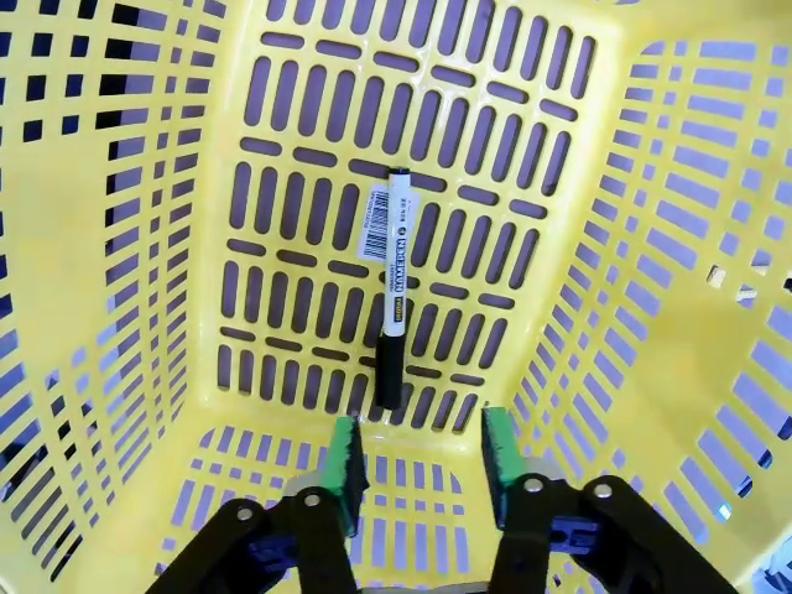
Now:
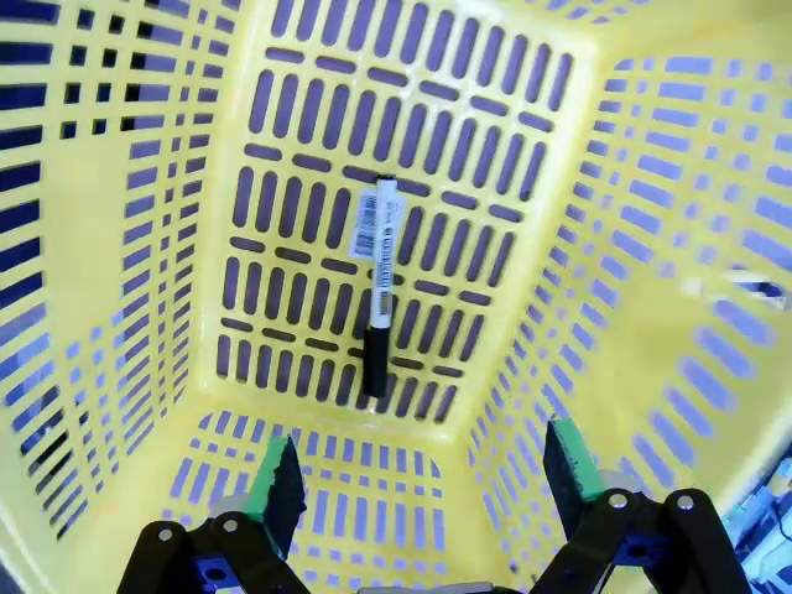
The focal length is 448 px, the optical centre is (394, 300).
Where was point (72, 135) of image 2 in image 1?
[38, 136]
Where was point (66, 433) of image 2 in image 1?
[51, 471]
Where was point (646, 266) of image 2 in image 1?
[689, 269]
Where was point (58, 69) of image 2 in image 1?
[18, 61]
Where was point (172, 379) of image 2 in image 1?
[169, 395]
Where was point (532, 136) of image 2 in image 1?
[555, 126]
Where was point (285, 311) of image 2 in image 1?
[289, 318]
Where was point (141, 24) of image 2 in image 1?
[117, 7]
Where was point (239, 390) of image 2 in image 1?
[242, 404]
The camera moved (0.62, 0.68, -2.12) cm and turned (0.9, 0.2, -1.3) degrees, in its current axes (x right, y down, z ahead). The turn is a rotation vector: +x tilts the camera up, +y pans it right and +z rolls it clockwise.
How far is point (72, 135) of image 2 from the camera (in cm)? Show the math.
Same point in image 1: (38, 136)
Lens distortion: too large to triangulate
Estimated depth ≈ 11.1 cm
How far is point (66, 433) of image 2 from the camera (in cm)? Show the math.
Same point in image 1: (51, 471)
Lens distortion: too large to triangulate
Estimated depth ≈ 14.5 cm
